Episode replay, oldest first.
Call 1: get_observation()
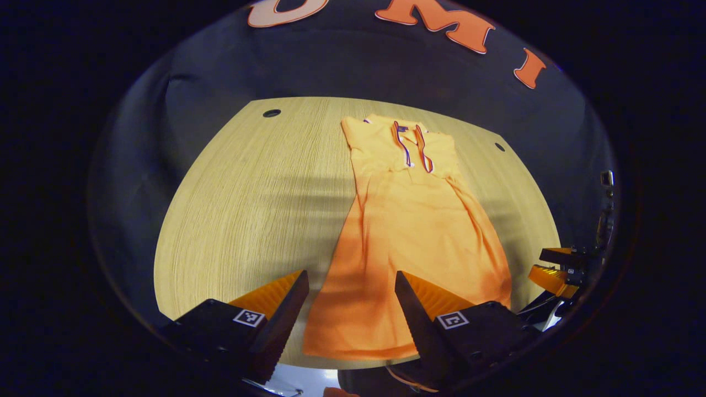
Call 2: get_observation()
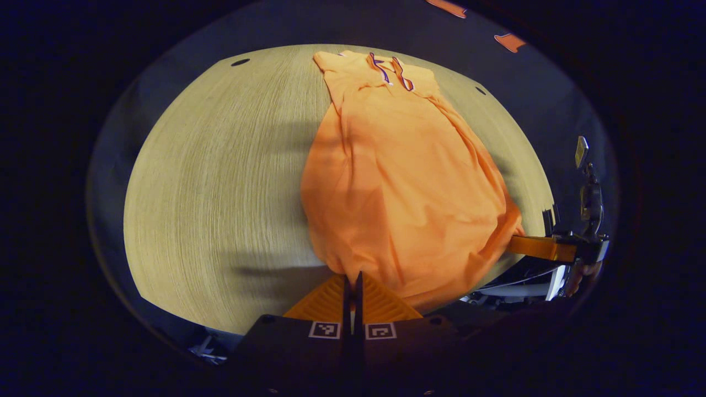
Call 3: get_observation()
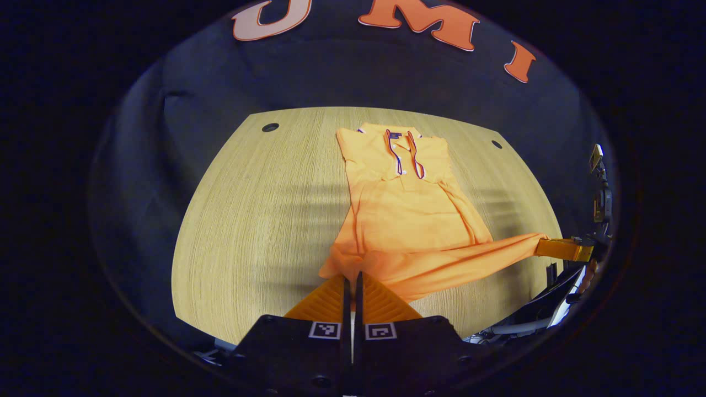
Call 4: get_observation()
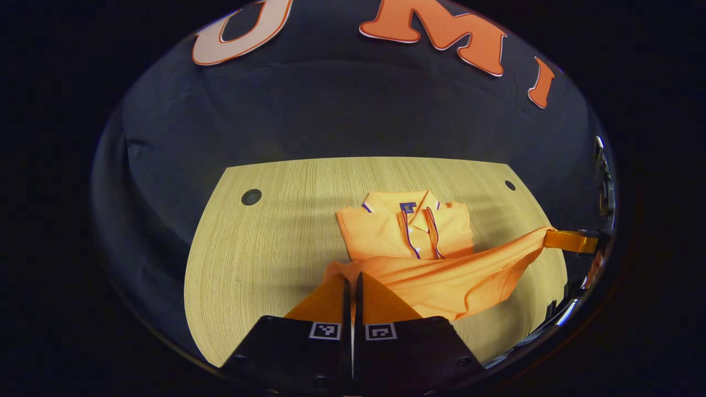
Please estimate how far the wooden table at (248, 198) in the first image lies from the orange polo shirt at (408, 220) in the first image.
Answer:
26.4 cm.
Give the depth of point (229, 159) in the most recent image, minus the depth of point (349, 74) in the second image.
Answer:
20.6 cm.
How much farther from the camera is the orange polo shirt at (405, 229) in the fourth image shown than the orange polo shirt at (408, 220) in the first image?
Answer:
6.9 cm.
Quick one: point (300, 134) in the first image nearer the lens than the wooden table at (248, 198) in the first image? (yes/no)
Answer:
No.
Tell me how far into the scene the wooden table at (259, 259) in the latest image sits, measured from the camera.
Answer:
28.6 cm.
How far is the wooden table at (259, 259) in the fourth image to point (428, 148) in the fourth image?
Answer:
56.0 cm.
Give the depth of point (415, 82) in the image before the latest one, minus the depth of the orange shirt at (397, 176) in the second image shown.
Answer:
25.7 cm.
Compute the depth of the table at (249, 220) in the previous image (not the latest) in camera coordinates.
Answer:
28.0 cm.
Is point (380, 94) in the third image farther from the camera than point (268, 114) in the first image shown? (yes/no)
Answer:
Yes.
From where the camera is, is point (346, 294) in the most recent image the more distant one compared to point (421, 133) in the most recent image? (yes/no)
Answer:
No.
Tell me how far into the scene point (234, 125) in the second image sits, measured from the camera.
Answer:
17.8 cm.
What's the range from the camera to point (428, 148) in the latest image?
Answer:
49.3 cm.
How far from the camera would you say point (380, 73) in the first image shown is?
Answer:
42.4 cm.
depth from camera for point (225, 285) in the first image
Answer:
17.2 cm.
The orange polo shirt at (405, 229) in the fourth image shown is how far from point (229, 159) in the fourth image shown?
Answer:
56.5 cm.
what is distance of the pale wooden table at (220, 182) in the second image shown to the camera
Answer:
15.3 cm.
